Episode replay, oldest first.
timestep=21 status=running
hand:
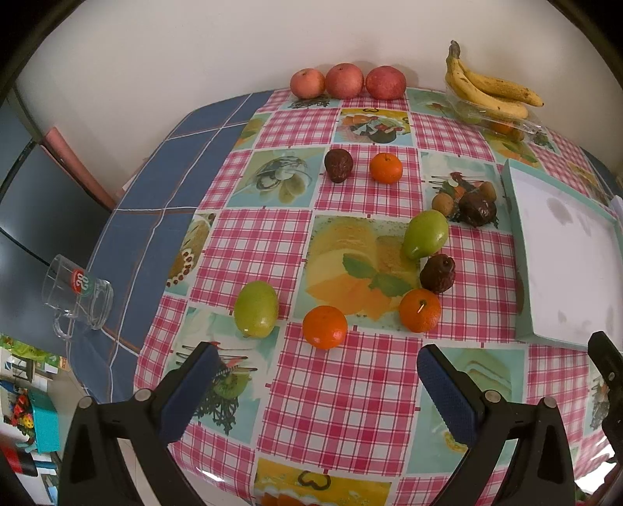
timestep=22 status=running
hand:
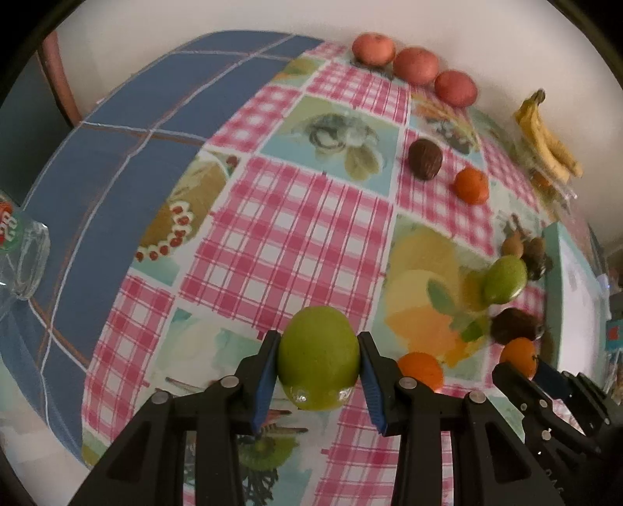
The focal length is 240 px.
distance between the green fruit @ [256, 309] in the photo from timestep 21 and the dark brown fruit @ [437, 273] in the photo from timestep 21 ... 146 mm
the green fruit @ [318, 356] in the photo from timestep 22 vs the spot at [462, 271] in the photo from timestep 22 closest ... the green fruit @ [318, 356] in the photo from timestep 22
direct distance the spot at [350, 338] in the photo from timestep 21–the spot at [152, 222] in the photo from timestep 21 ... 342 mm
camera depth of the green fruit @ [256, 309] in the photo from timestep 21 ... 189 mm
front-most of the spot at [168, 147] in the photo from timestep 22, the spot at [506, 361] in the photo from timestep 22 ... the spot at [506, 361] in the photo from timestep 22
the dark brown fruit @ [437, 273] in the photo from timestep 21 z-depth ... 165 mm
